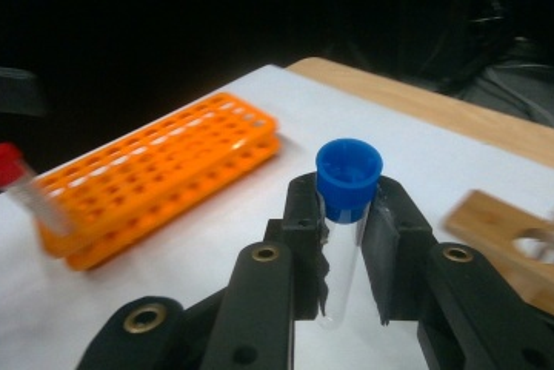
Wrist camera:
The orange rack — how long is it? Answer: I'd guess 23.8 centimeters.
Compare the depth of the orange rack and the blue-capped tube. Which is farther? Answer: I'd go with the orange rack.
